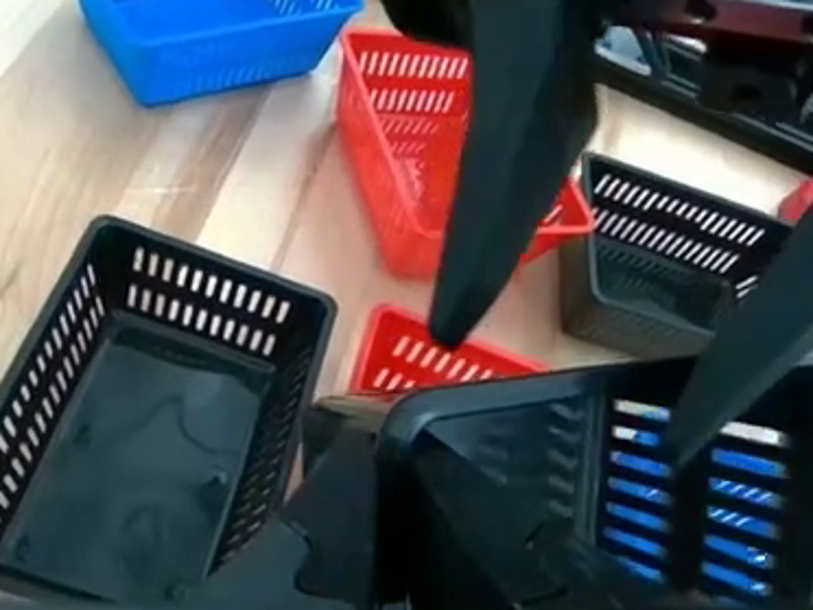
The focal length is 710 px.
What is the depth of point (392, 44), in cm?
41.8
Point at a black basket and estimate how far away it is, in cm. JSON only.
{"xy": [114, 486], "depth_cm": 29.3}
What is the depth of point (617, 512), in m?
0.15
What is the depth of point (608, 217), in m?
0.44
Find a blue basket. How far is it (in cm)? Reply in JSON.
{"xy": [182, 38], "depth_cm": 37.2}
